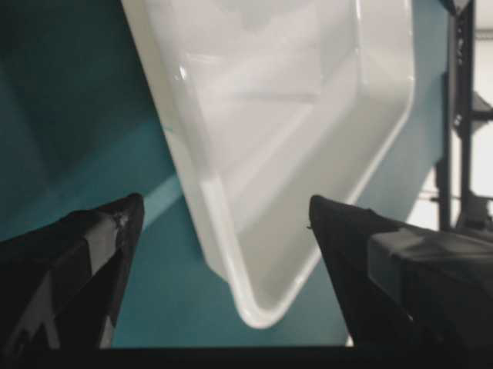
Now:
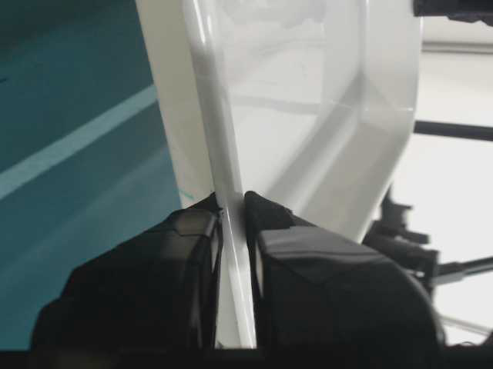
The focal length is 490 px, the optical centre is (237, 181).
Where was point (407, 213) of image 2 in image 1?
[490, 204]
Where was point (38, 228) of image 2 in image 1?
hidden
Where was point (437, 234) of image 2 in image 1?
out of view
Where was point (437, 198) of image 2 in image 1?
out of view
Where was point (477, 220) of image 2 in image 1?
out of view
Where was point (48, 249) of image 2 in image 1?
hidden
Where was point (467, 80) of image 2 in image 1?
out of view
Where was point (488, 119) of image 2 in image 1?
out of view
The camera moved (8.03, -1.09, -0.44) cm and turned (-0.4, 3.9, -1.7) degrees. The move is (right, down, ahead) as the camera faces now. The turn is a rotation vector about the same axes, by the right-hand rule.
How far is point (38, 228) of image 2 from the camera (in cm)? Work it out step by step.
In image 1: hidden, so can't triangulate
Depth ≈ 28.1 cm
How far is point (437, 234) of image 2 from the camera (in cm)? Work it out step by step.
In image 1: out of view, so can't triangulate
Depth ≈ 152.5 cm
